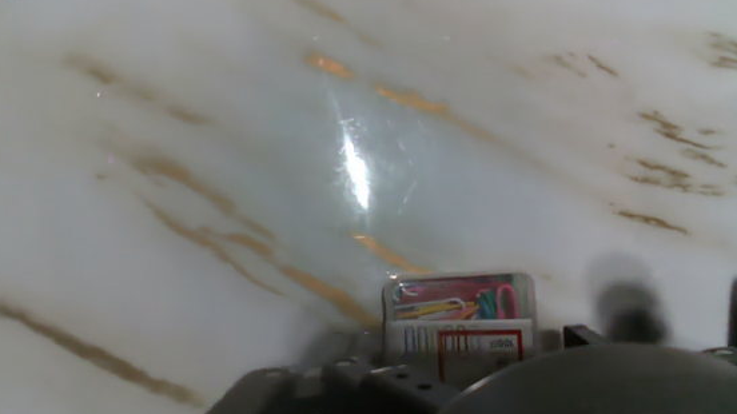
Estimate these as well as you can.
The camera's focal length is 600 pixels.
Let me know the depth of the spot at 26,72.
about 232 millimeters
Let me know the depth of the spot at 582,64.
about 239 millimeters
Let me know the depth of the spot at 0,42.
about 232 millimeters
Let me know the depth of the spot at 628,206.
about 235 millimeters
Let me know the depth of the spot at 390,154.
about 234 millimeters
